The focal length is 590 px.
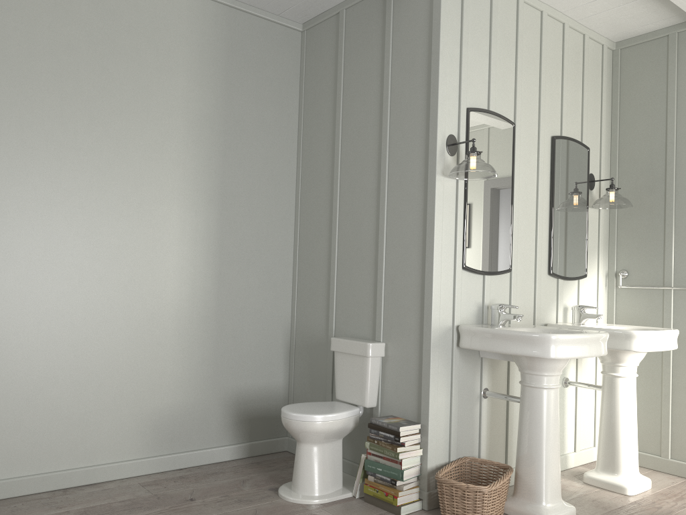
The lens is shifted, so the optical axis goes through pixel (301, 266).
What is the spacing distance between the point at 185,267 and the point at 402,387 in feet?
4.54

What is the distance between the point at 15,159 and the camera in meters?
2.86

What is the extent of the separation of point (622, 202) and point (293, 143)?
2068mm

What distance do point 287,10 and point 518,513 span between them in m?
3.12

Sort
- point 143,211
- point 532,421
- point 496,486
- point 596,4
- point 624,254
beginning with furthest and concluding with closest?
point 624,254, point 596,4, point 143,211, point 532,421, point 496,486

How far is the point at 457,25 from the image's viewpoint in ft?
9.95

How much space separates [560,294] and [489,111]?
122 centimetres

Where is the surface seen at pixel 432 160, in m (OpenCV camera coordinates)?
(0.65, -0.53, 2.94)

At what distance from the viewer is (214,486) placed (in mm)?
3106

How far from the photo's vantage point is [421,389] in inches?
115

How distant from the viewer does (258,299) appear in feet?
12.1

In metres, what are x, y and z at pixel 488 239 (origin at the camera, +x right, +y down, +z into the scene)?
(1.00, -0.14, 3.16)

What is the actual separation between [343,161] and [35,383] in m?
2.05

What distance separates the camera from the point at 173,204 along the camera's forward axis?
3355mm

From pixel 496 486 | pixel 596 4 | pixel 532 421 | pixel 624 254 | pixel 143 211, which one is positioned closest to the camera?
pixel 496 486

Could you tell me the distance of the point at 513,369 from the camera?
3300 millimetres

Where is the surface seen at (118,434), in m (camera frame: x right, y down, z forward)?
(-0.98, 0.89, 3.17)

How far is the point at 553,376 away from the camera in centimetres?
282

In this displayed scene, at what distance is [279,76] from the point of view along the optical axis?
12.4 ft

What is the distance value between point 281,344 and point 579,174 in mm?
2161

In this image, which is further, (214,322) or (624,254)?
(624,254)

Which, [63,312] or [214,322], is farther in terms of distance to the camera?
[214,322]

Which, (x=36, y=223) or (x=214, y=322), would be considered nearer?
(x=36, y=223)
